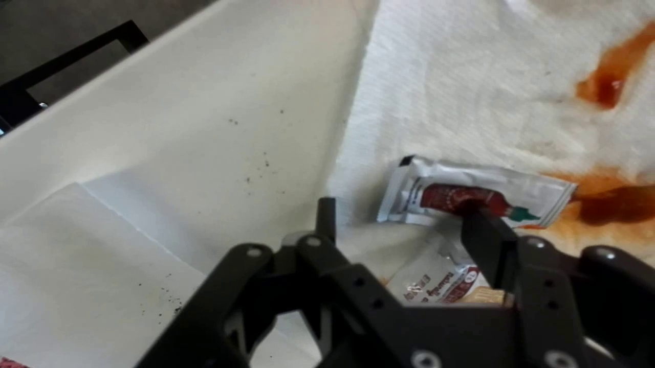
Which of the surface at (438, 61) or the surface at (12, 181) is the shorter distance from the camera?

the surface at (438, 61)

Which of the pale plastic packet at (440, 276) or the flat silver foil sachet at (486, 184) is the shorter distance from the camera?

the flat silver foil sachet

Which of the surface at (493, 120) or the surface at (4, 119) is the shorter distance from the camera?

the surface at (493, 120)

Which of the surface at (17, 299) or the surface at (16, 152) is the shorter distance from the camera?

the surface at (16, 152)

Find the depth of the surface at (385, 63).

~12.9cm

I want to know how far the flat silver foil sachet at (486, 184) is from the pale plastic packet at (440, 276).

~5.4cm

